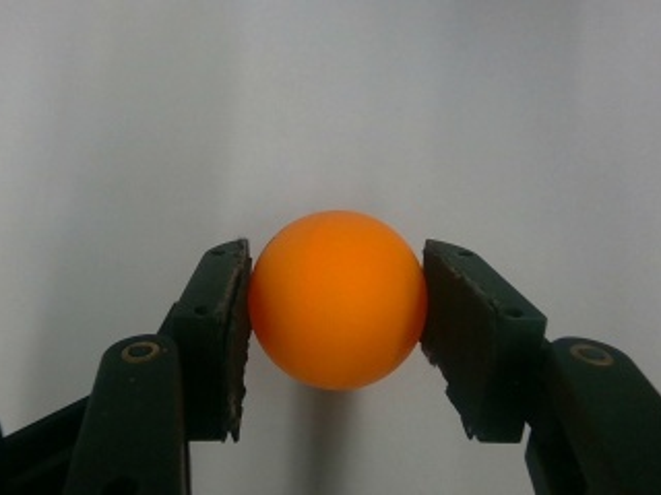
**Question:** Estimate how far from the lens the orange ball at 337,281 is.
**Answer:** About 7.6 centimeters

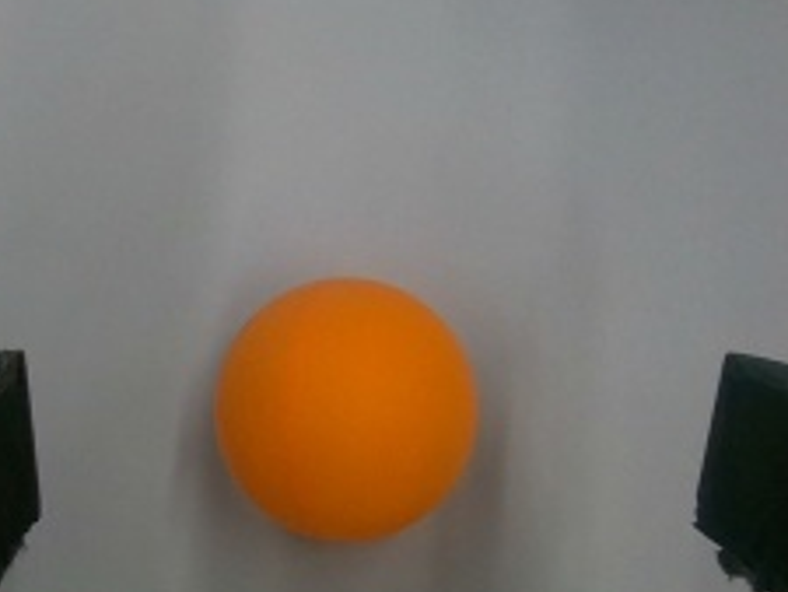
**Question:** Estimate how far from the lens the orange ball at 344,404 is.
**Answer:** About 10.3 centimeters

